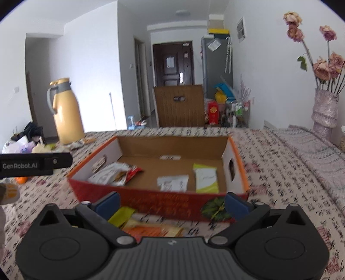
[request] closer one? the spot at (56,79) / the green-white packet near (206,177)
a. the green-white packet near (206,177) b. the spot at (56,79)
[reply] a
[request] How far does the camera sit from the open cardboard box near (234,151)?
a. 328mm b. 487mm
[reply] a
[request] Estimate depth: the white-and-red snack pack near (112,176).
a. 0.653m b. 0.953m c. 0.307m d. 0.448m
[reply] c
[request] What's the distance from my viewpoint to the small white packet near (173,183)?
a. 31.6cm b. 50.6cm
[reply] a
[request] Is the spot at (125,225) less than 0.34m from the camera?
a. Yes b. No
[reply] a
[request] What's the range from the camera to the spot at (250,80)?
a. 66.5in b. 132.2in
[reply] a
